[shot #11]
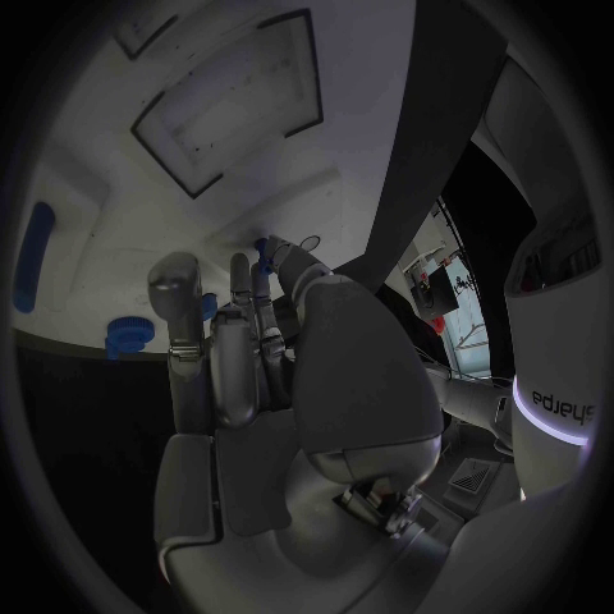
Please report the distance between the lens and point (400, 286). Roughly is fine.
Roughly 154 centimeters.
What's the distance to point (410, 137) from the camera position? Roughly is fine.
Roughly 9 centimeters.
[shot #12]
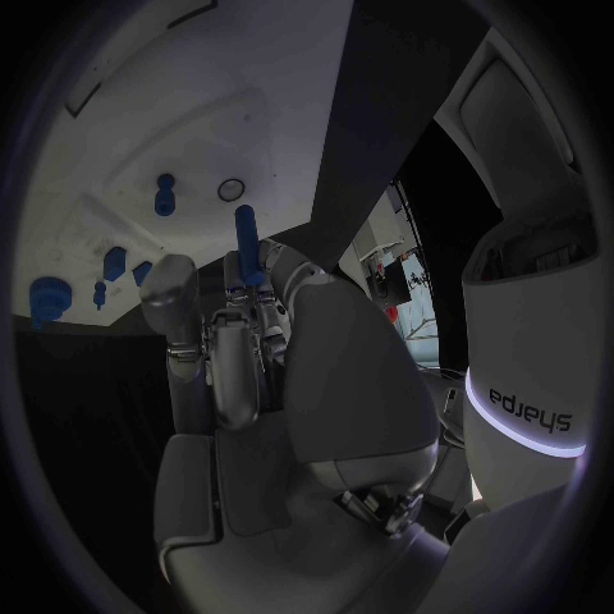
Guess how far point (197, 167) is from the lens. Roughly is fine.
Roughly 9 centimeters.
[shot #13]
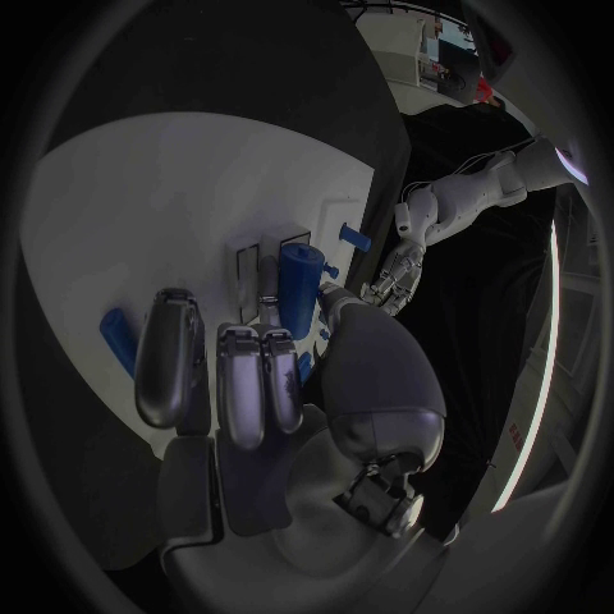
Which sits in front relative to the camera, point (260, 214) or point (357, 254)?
Point (260, 214).
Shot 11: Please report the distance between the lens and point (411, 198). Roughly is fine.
Roughly 17 centimeters.
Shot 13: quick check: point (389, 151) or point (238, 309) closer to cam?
Point (238, 309).
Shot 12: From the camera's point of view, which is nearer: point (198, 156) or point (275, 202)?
Point (198, 156).
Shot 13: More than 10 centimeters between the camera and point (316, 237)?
Yes.
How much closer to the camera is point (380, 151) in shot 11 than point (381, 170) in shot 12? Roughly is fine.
7 centimeters.
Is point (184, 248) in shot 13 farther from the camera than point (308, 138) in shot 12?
No.
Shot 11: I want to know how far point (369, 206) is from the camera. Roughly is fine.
Roughly 16 centimeters.
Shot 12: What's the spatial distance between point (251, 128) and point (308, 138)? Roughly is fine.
Roughly 5 centimeters.
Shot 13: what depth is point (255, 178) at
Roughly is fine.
Roughly 10 centimeters.
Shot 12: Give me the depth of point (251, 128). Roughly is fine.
Roughly 8 centimeters.
